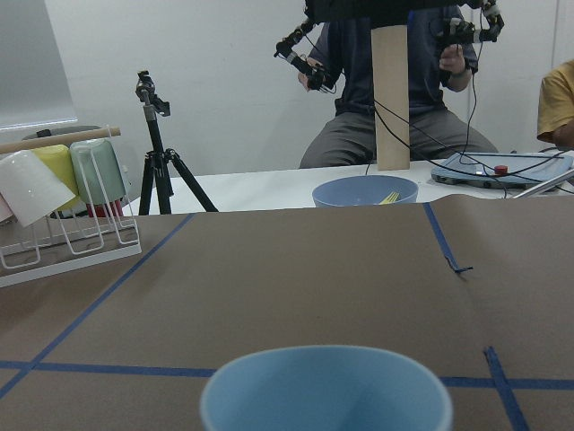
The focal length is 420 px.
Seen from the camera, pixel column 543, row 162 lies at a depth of 40.4in.
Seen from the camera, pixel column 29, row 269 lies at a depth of 22.6in.
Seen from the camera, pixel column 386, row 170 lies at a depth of 48.9in.
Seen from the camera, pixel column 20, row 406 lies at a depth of 13.1in.
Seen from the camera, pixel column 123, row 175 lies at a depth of 24.4in.
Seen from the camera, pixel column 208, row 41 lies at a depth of 95.7in.
